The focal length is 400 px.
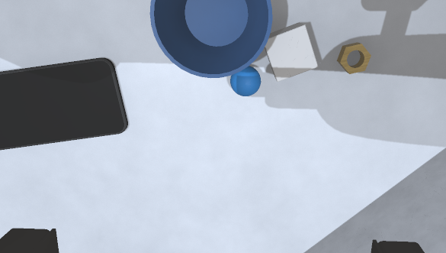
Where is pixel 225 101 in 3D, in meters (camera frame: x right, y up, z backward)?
(0.003, 0.025, -0.396)

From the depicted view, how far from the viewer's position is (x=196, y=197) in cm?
42.9

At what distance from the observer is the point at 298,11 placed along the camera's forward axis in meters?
0.37

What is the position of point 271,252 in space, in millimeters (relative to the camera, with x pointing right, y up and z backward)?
(55, -144, -447)

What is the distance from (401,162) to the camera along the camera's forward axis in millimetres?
408

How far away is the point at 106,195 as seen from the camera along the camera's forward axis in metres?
0.43

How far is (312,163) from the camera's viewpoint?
1.352 ft

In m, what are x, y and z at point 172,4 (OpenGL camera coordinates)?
(-0.041, 0.101, -0.334)

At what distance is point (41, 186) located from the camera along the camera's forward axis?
0.43 metres

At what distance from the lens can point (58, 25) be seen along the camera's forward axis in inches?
14.98

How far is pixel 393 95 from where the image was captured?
1.270 ft

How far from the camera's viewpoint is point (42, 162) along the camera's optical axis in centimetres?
42.3
